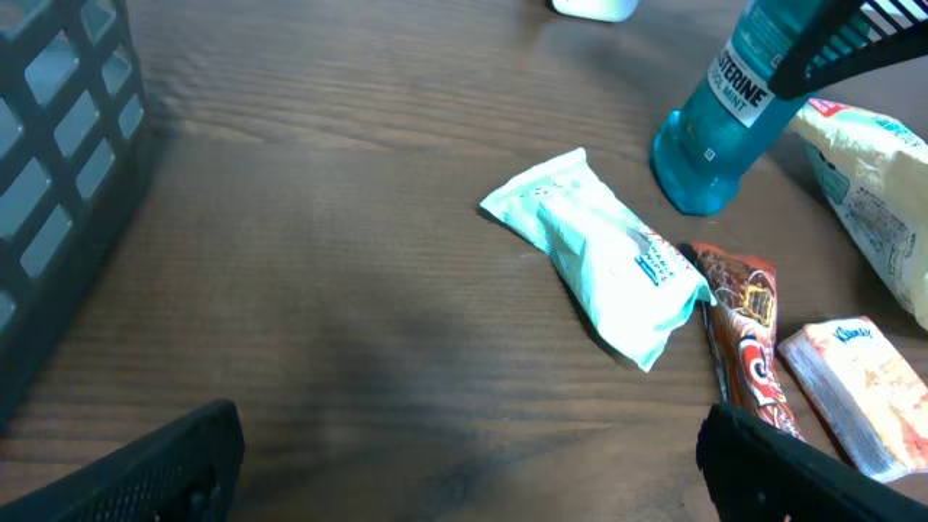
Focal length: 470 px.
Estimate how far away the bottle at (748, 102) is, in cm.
26.1
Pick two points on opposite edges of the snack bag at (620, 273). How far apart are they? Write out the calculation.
Real size ≈ 11.9 cm
Edge pixels: (525, 171), (674, 330)
Size in pixels = √((674 - 525)² + (330 - 171)²) = 218 px
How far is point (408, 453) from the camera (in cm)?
19.3
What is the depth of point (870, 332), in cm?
24.4
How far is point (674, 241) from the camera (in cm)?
29.9
